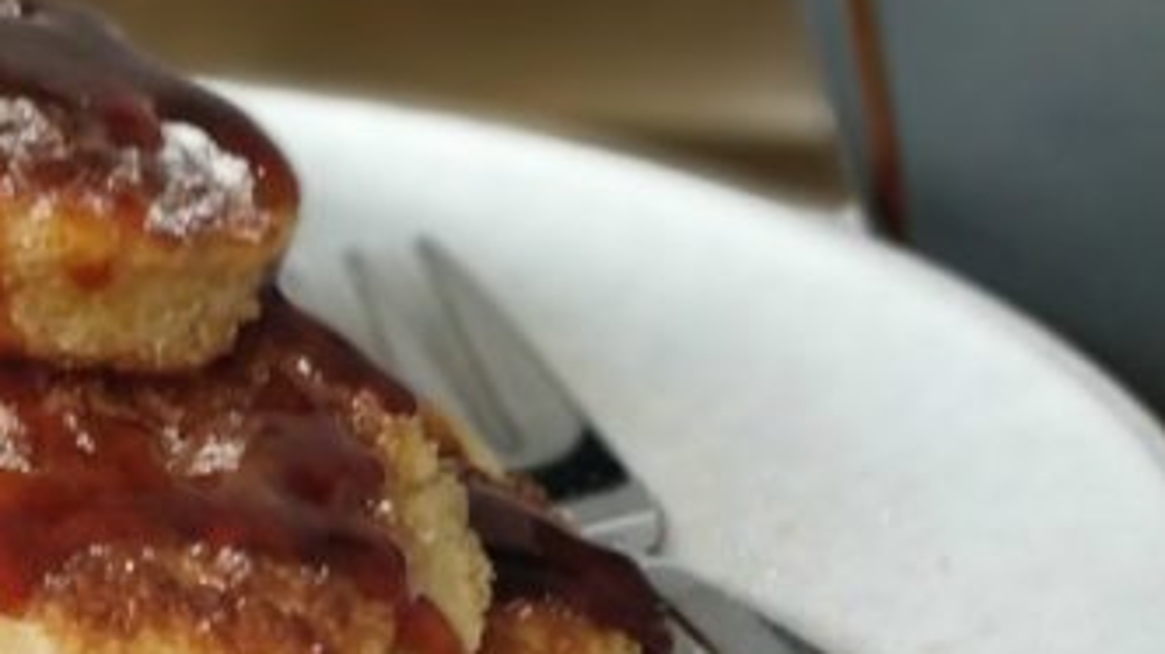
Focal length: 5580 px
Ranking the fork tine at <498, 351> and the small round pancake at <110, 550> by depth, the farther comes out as the fork tine.
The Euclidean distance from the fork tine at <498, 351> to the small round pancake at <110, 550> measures 0.125 m.
